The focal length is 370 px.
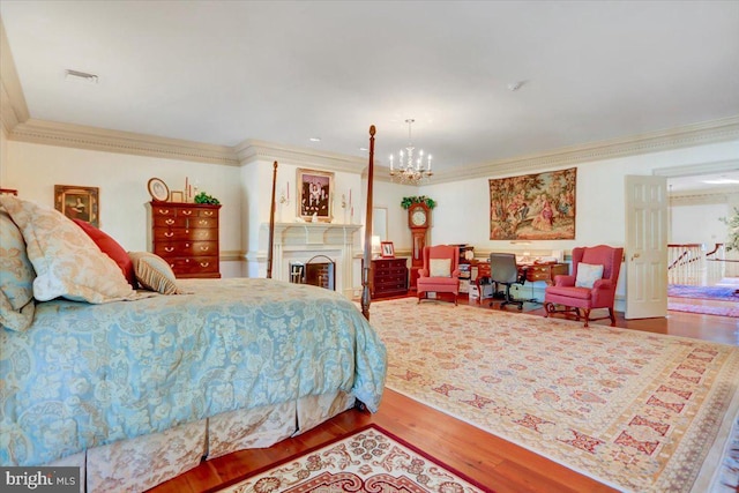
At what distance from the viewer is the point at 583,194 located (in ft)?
19.8

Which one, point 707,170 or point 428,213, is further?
point 428,213

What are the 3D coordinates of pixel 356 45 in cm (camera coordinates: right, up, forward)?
(-11, 159, 294)

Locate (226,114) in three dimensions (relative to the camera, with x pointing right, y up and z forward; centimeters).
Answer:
(-174, 161, 452)

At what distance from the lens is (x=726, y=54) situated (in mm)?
3096

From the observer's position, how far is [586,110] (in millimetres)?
4379

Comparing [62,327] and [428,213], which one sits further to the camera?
[428,213]

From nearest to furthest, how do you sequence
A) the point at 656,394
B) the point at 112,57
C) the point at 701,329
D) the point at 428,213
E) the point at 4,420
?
the point at 4,420, the point at 656,394, the point at 112,57, the point at 701,329, the point at 428,213

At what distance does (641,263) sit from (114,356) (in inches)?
243

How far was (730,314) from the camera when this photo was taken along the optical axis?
212 inches

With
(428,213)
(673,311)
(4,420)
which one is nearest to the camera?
(4,420)

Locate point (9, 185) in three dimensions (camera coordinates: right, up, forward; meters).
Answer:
(-4.38, 0.75, 4.52)

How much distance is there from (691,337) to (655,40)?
3203mm

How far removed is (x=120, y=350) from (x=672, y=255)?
1169 centimetres

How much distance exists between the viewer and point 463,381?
9.42 feet

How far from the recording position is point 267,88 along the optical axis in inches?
148

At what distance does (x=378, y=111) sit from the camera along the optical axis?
4.41 meters

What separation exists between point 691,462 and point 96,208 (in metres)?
6.35

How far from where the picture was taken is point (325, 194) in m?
6.55

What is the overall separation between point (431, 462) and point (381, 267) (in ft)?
18.0

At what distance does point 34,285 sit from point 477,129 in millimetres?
4973

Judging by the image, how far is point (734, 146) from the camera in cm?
477

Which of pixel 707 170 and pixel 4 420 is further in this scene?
pixel 707 170
